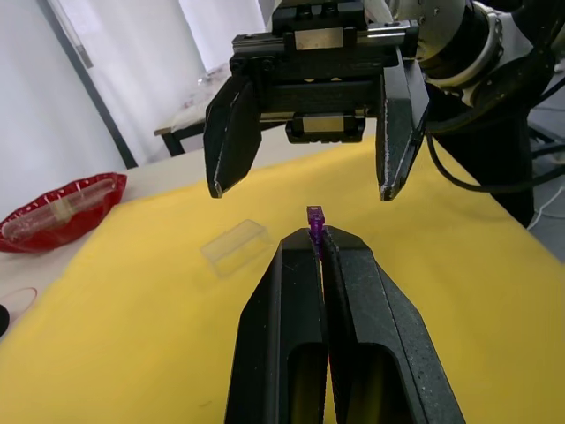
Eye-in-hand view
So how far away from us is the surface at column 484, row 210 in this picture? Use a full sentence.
The surface at column 484, row 210 has a depth from the camera of 11.8 in.
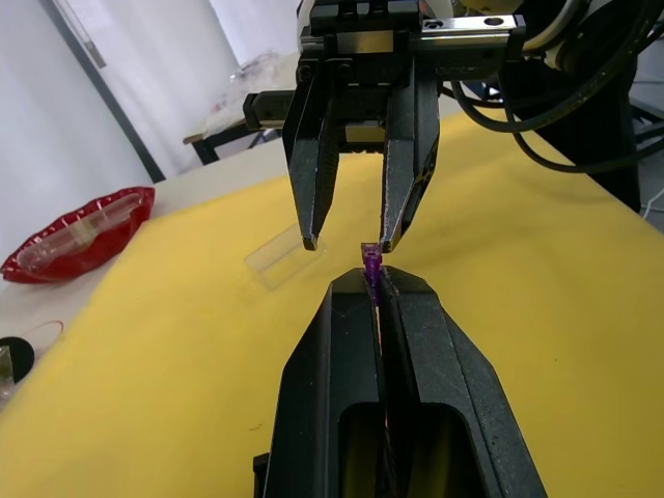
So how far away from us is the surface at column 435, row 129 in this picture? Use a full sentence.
The surface at column 435, row 129 has a depth from the camera of 5.5 in.
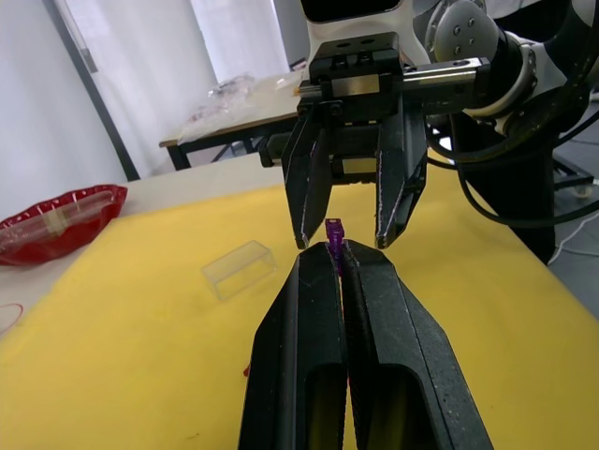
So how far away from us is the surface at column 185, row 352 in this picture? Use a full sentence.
The surface at column 185, row 352 has a depth from the camera of 11.5 in.
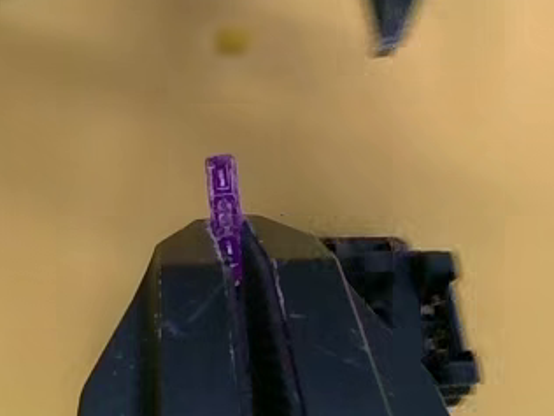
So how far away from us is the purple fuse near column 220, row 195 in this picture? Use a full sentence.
The purple fuse near column 220, row 195 has a depth from the camera of 4.0 in.
